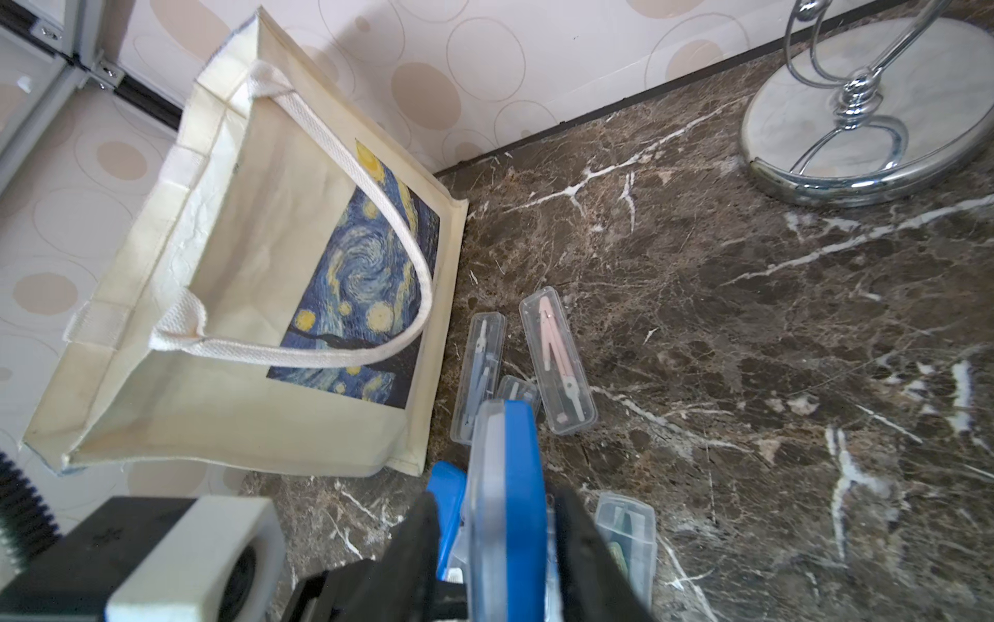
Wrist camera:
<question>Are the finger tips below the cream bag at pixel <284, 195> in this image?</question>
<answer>Yes</answer>
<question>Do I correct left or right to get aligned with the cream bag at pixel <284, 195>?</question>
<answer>Left</answer>
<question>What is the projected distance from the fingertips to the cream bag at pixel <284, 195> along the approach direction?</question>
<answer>Approx. 199 mm</answer>
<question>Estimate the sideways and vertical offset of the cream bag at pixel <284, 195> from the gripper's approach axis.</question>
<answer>156 mm left, 43 mm up</answer>
